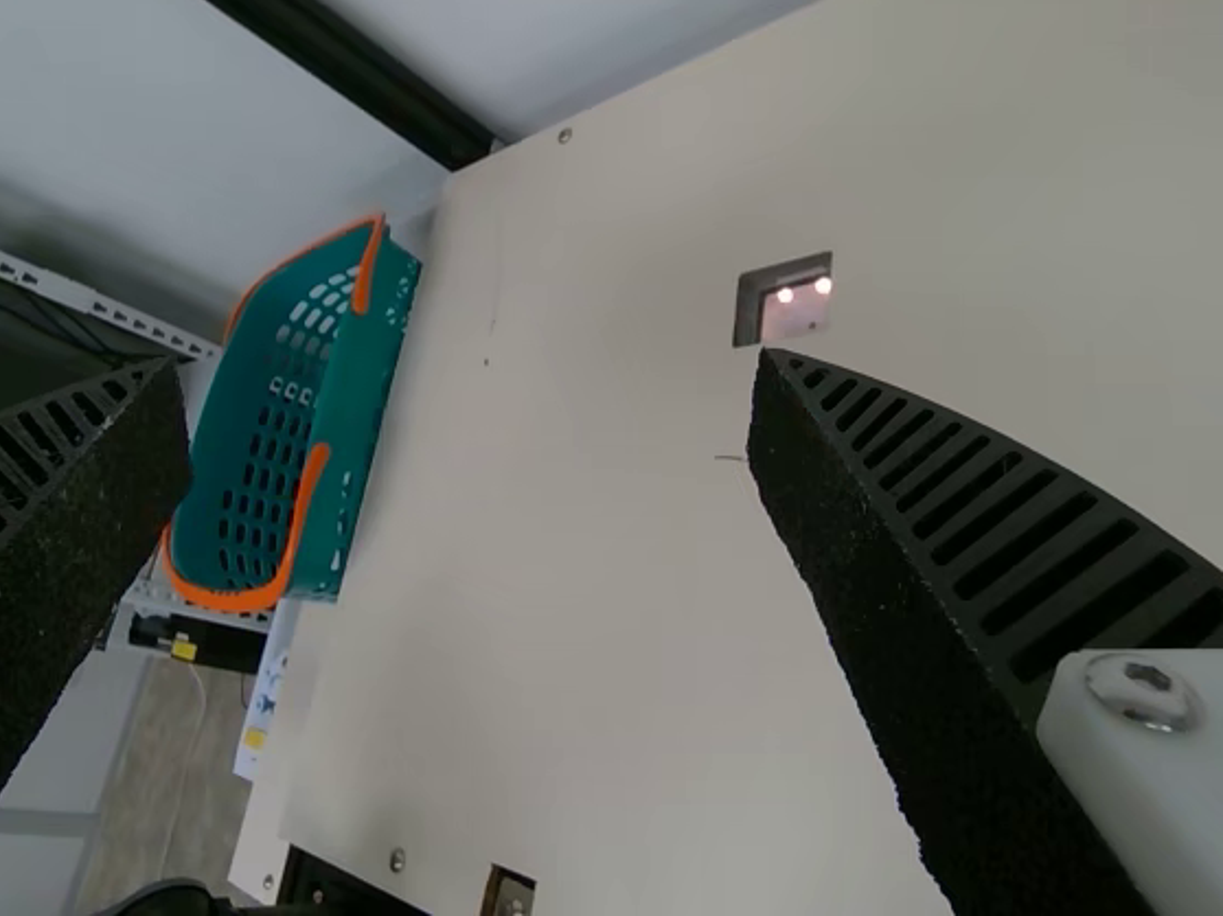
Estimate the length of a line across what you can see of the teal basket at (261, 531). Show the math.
True size ≈ 38.5 cm
Edge pixels: (239, 612), (333, 236)
Size in pixels = sqrt((333 - 239)^2 + (612 - 236)^2) = 388 px
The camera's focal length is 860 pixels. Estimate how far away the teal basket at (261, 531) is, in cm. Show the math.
Distance from the camera = focal length * true size / size in pixels = 860 * 38.5 / 388 = 85.3 cm
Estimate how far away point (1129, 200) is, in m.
0.381
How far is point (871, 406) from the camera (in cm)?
9.0
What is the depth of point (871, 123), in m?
0.500
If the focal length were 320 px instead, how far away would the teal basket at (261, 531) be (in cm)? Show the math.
Distance from the camera = focal length * true size / size in pixels = 320 * 38.5 / 388 = 31.8 cm
